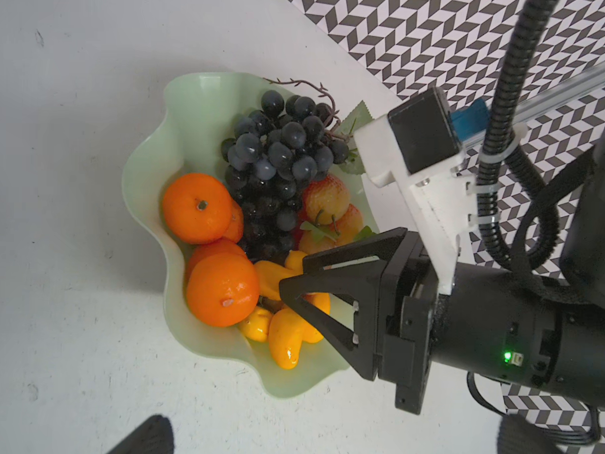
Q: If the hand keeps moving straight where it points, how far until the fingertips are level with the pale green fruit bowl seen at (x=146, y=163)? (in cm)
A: ~11.9 cm
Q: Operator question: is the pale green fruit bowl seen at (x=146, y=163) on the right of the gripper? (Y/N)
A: N
